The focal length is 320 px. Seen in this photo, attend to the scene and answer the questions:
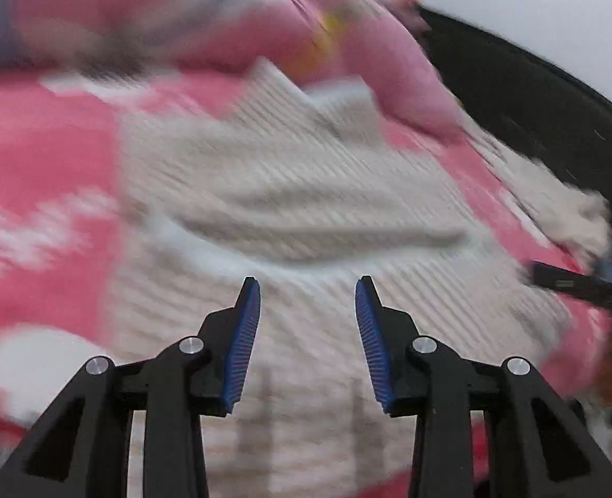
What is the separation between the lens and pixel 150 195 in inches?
8.63

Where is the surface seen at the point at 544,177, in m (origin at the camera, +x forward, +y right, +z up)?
(0.673, 0.643, 0.171)

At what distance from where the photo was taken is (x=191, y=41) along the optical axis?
18.13 inches

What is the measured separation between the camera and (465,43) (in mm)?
997

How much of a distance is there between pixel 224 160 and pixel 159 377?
0.765ft

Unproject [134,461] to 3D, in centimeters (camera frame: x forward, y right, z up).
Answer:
(10.7, -7.6, -9.9)

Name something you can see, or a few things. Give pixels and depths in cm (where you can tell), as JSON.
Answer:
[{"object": "pink bed", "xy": [9, 168]}, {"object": "blurred beige-checked garment", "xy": [296, 188], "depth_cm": 27.4}]

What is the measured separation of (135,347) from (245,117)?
1.014ft

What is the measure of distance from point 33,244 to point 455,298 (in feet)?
1.12

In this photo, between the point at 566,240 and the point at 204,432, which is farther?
the point at 566,240

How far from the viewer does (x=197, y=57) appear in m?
0.49

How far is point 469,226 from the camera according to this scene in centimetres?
37.1

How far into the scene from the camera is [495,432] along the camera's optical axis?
0.06 m

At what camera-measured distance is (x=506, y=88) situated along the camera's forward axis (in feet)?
2.84

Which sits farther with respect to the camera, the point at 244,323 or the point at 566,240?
the point at 566,240

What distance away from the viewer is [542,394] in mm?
56

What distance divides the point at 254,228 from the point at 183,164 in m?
0.09

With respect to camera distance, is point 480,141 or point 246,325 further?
point 480,141
